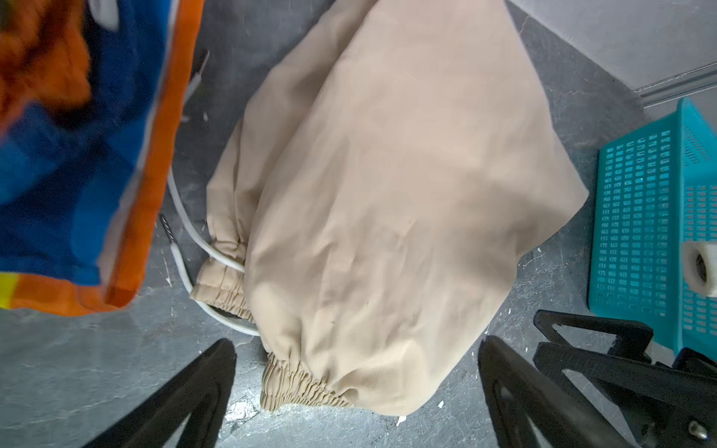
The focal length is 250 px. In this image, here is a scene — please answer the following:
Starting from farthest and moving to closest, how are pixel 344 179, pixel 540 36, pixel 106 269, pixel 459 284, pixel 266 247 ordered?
pixel 540 36 > pixel 459 284 > pixel 344 179 > pixel 266 247 > pixel 106 269

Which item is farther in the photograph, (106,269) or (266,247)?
(266,247)

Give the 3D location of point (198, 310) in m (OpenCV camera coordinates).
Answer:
(-0.118, 0.067, 0.185)

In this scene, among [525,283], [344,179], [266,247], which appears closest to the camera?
[266,247]

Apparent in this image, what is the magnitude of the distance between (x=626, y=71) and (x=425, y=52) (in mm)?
590

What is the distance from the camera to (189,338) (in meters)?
0.181

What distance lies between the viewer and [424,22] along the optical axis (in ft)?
0.724

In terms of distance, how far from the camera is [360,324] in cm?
16.4

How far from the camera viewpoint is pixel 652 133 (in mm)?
386

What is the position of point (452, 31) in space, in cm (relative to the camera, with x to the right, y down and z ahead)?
(8.6, -15.6, 22.9)

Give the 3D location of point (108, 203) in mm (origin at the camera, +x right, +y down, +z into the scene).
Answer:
(-116, -4, 116)

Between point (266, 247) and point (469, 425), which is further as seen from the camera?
point (469, 425)

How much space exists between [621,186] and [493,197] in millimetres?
334

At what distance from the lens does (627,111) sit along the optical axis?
1.725 feet

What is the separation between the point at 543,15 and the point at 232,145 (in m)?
0.507

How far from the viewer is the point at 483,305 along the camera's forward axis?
228mm

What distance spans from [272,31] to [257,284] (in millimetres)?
197

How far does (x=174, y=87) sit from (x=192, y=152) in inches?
2.18

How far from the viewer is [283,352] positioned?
0.169 meters

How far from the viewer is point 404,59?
21.6cm

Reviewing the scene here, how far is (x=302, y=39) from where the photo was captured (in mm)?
226

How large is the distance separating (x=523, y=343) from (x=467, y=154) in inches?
10.67

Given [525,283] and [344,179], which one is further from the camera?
[525,283]
